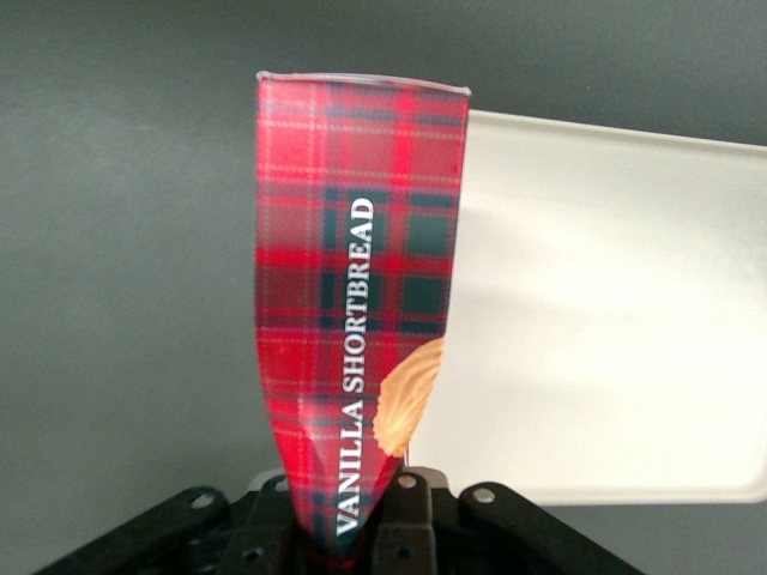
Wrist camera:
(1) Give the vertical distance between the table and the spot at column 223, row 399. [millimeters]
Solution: 0 mm.
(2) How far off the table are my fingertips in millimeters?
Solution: 148 mm.
